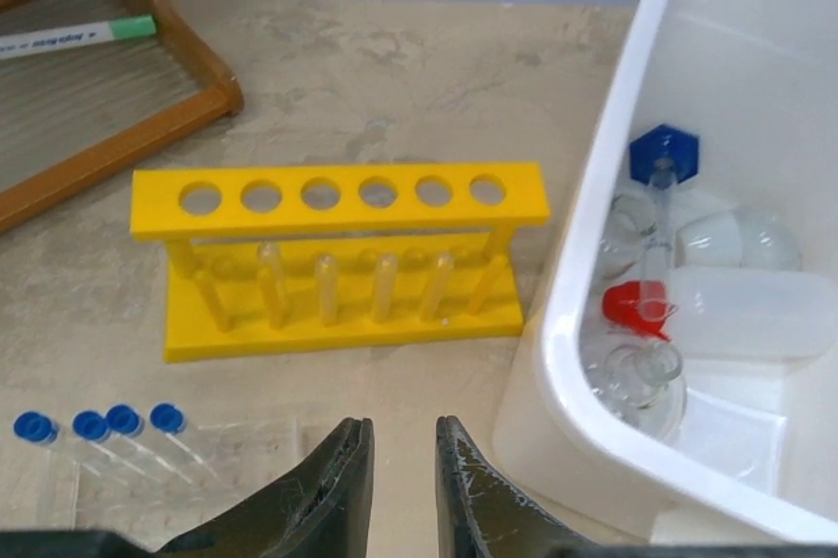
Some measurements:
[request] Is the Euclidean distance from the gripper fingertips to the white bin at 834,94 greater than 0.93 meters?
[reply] No.
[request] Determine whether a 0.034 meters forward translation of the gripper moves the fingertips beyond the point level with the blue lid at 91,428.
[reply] No.
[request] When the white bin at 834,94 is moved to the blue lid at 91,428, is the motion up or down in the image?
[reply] Down.
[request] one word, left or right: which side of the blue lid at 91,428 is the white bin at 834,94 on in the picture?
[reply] Right.
